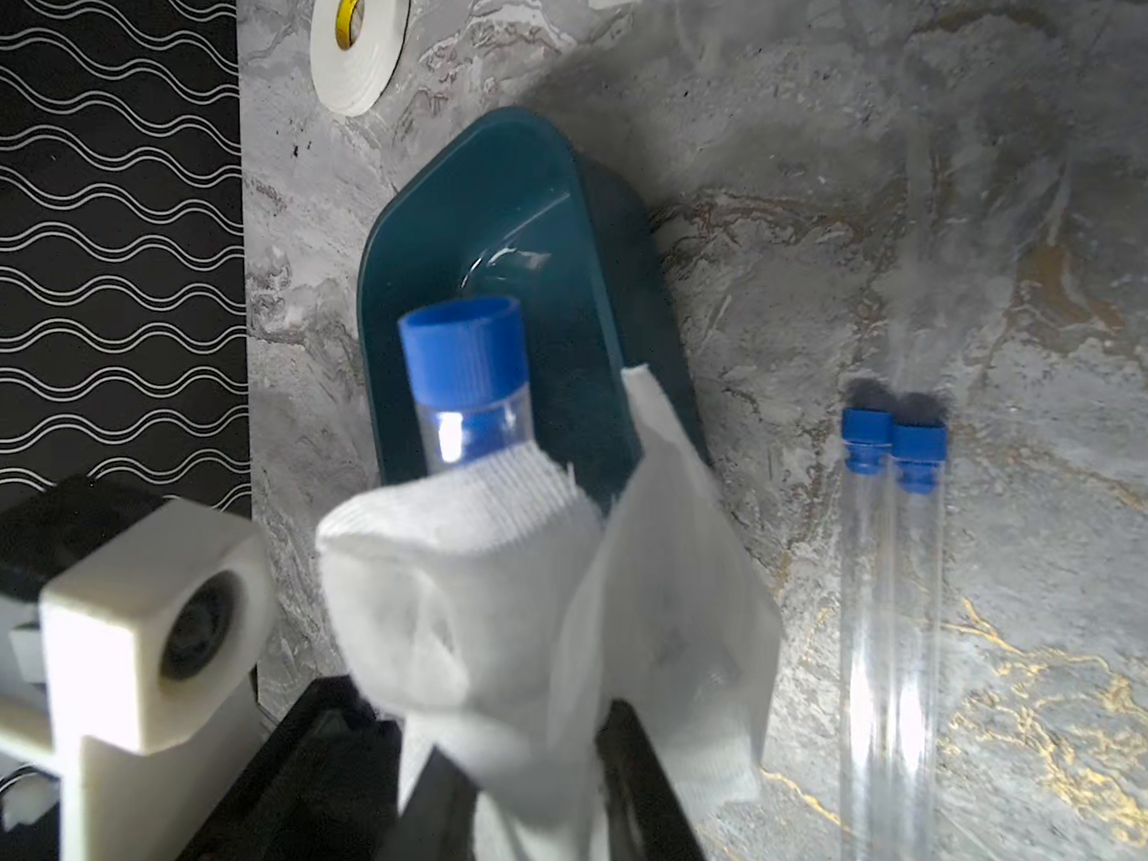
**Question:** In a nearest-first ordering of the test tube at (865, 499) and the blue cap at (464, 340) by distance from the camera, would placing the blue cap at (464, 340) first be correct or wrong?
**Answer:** correct

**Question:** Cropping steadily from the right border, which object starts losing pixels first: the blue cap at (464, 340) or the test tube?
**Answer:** the test tube

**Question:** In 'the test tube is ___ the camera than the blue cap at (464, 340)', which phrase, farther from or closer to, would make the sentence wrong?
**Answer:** closer to

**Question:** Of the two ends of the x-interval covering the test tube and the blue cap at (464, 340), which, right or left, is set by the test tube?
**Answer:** right

